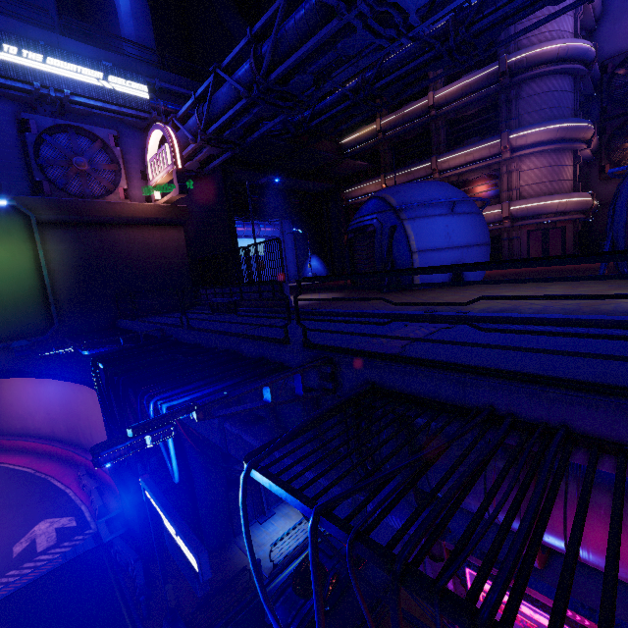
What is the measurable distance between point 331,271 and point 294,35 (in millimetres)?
24894

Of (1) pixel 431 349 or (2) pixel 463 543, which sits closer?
(2) pixel 463 543

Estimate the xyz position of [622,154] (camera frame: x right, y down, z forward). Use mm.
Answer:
(23265, -12021, 23672)

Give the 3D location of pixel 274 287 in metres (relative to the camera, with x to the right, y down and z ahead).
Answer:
(-1.67, -1.09, 13.18)

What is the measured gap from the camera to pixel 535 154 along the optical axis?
70.8 feet

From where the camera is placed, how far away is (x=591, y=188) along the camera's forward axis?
25578 millimetres

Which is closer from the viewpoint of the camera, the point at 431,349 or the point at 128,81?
the point at 431,349

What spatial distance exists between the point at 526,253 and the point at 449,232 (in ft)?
43.4

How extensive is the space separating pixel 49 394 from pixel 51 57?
26375 mm

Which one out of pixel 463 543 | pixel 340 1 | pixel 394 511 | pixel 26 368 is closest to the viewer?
pixel 463 543

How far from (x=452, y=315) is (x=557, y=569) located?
4651 mm

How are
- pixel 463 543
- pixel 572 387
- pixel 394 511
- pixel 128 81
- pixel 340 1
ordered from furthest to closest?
1. pixel 128 81
2. pixel 340 1
3. pixel 394 511
4. pixel 572 387
5. pixel 463 543

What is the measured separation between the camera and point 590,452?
2697 mm

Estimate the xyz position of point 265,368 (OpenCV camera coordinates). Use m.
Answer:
(-0.90, 1.01, 5.80)

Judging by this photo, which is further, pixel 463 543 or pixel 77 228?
pixel 77 228

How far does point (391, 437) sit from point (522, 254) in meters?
25.1

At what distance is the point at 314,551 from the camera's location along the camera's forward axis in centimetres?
223

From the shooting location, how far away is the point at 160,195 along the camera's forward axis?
18.5 metres

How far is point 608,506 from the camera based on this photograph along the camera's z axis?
10.3 ft

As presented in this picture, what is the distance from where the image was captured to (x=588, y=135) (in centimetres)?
2117

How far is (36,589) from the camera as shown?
16.0 m

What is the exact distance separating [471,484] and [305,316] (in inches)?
330

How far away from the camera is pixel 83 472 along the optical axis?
79.6ft
